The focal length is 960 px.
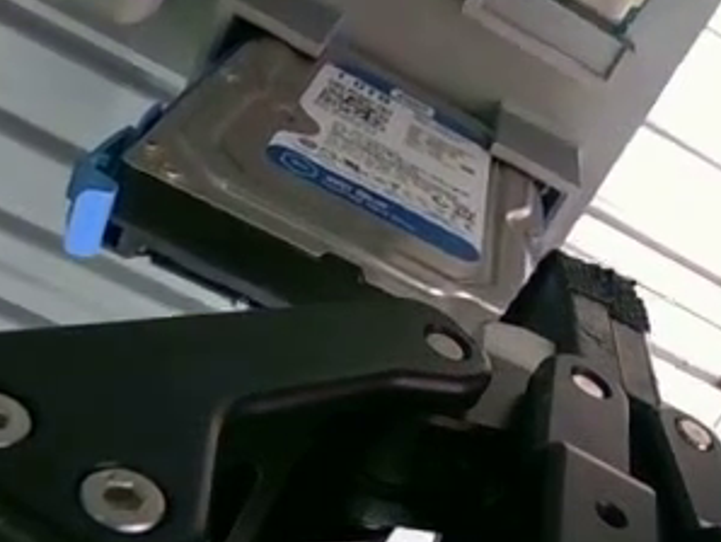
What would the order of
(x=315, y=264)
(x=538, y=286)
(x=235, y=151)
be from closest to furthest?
(x=538, y=286) < (x=315, y=264) < (x=235, y=151)

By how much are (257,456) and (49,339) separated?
0.071ft

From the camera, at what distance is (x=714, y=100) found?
33.7cm

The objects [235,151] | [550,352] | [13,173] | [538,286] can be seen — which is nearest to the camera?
[550,352]

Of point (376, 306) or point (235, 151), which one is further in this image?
point (235, 151)

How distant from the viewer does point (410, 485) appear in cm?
10.7

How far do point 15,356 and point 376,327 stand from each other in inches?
1.58

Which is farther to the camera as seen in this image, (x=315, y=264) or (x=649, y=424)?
(x=315, y=264)

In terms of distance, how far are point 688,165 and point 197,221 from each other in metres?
0.21

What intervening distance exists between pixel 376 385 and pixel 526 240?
178mm

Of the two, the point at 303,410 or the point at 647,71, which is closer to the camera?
the point at 303,410

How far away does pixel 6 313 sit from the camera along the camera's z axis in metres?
0.43

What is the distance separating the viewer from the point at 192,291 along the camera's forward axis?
0.41 metres

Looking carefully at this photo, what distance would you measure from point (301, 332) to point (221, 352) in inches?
0.43

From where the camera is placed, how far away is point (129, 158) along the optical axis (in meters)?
0.21

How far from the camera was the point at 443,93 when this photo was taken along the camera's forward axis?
0.34 metres

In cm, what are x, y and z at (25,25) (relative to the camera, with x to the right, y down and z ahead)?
(-11.5, -8.5, 36.8)

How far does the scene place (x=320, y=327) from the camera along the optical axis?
107 mm

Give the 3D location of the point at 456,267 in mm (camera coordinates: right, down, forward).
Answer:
(24, -1, 237)

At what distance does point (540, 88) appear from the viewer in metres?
0.34

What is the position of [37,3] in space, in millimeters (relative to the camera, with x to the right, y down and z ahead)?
(-110, -91, 364)

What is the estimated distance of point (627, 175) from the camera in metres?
0.35

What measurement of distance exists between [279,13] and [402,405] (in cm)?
23.1
